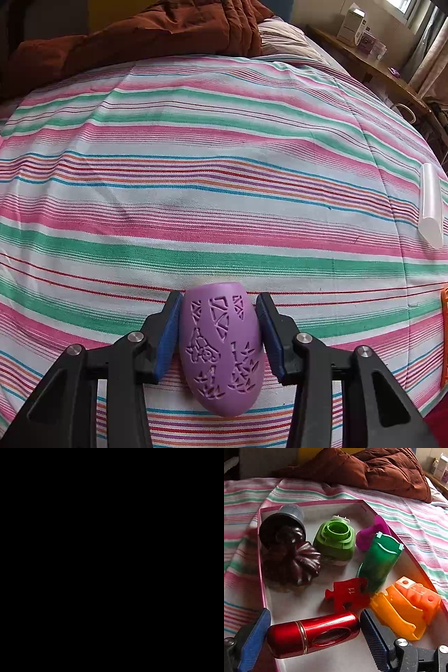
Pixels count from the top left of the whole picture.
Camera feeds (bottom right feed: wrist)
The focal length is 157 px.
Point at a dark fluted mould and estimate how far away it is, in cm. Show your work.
Location: (296, 563)
Edges: (262, 563), (320, 563)
Span in pixels = 320 - 262 = 58 px
True span: about 6.0 cm
Depth = focal length * true span / span in pixels = 157 * 6.0 / 58 = 16.2 cm
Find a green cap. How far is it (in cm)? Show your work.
Location: (335, 540)
Edges: (316, 533), (354, 546)
Span in pixels = sqrt((354 - 316)^2 + (546 - 533)^2) = 40 px
True span: about 4.8 cm
Depth = focal length * true span / span in pixels = 157 * 4.8 / 40 = 18.8 cm
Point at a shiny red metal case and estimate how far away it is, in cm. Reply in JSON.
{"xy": [313, 633], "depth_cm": 9.8}
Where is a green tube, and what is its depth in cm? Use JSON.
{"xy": [380, 561], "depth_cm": 15.6}
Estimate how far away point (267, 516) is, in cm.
23.3
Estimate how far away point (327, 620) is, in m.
0.106
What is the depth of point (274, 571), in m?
0.150
